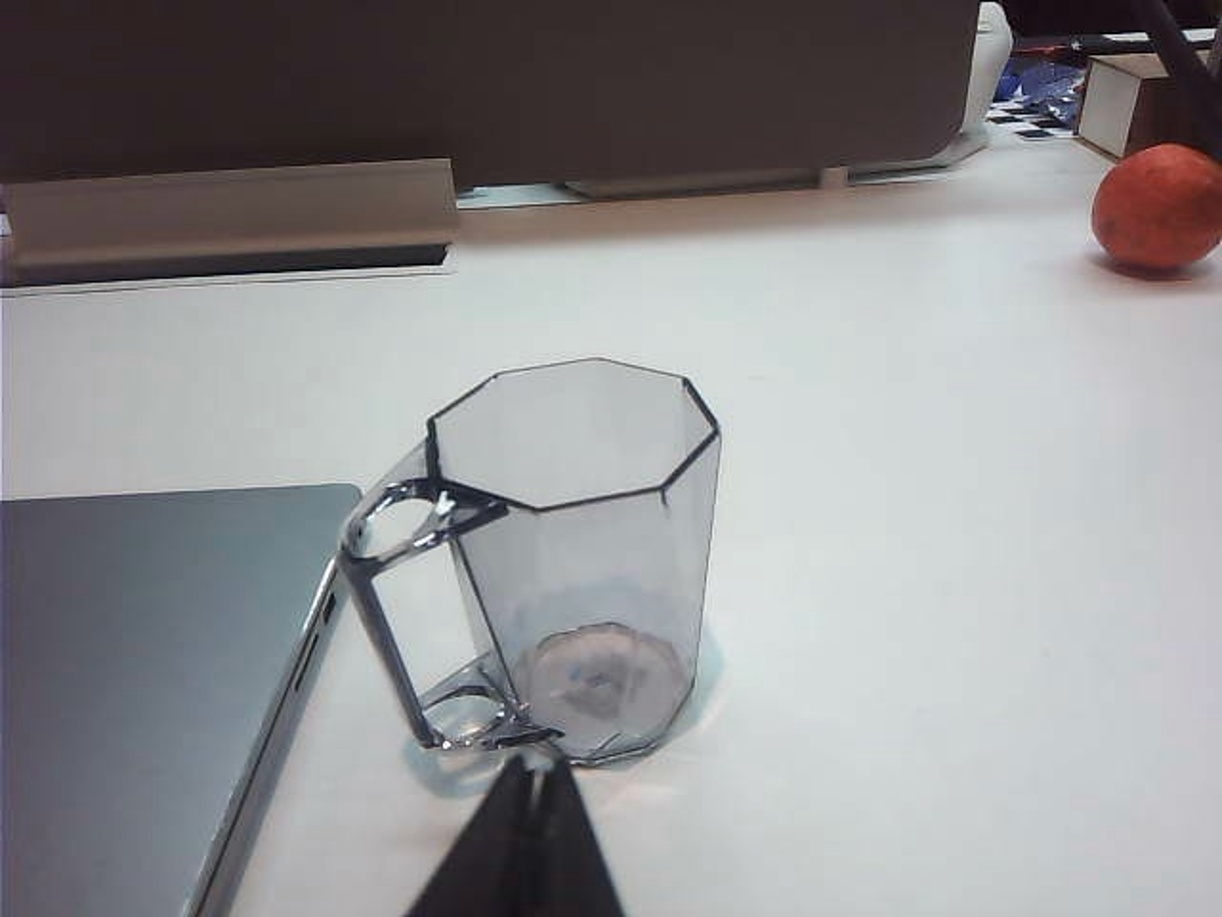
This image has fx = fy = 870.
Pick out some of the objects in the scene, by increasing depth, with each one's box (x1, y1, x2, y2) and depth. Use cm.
clear plastic mug: [338, 359, 720, 764], 22.9 cm
gray laptop: [0, 485, 359, 917], 28.5 cm
orange round fruit: [1092, 143, 1222, 269], 53.9 cm
black monitor: [0, 0, 978, 185], 70.1 cm
cardboard box: [1077, 53, 1199, 159], 76.9 cm

